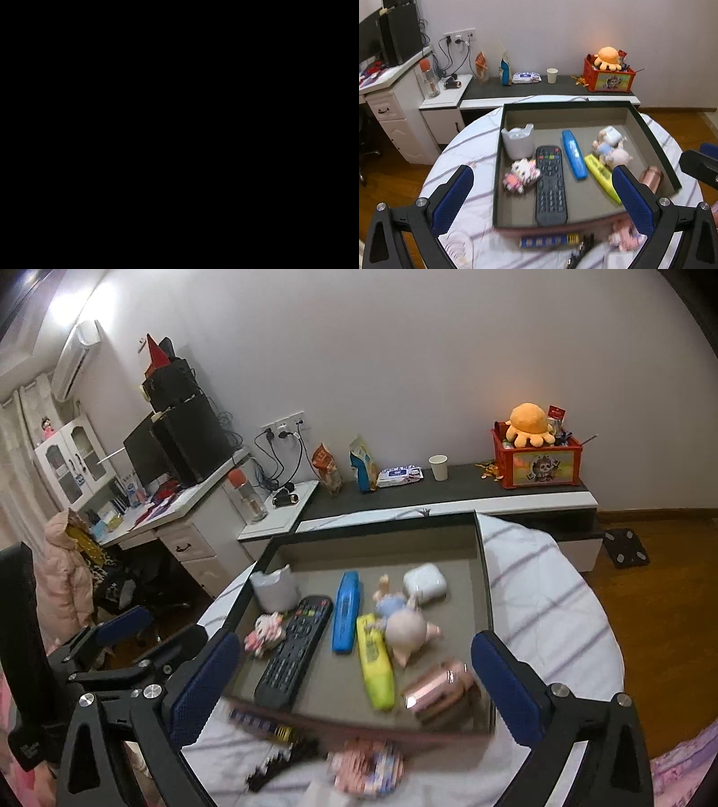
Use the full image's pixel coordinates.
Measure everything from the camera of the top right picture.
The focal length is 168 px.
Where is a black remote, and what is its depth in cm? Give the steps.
Location: (551, 185)
Endpoints: (536, 186), (565, 186)
Span in pixels = 565 − 536 = 29 px
Physical span ≈ 4.2 cm
Distance = focal length × physical span / span in pixels = 168 × 4.2 / 29 = 24.3 cm
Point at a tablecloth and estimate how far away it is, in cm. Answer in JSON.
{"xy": [480, 214], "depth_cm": 21.1}
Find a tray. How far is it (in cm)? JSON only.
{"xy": [499, 156], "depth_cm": 23.9}
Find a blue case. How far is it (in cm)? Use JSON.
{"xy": [573, 155], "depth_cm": 28.2}
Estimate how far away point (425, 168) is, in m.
1.010
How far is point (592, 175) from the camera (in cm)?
26.7
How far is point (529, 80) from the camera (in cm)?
111.0
